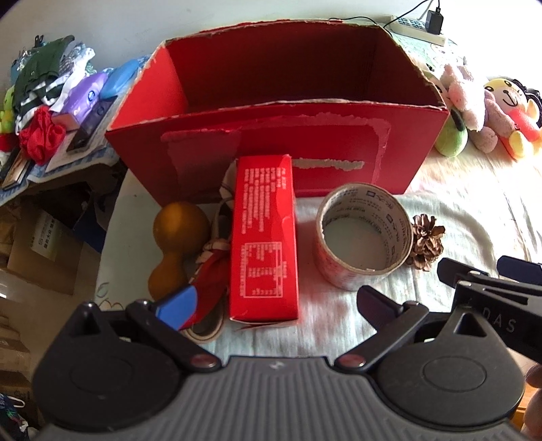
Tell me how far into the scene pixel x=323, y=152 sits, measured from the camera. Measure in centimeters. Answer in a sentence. Relative to the camera, pixel x=323, y=152 sits at a depth of 20.9cm.
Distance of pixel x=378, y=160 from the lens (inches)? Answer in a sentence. Pixel x=378, y=160 sits 8.6in from the camera.
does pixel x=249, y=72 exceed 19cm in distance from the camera yes
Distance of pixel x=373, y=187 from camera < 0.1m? no
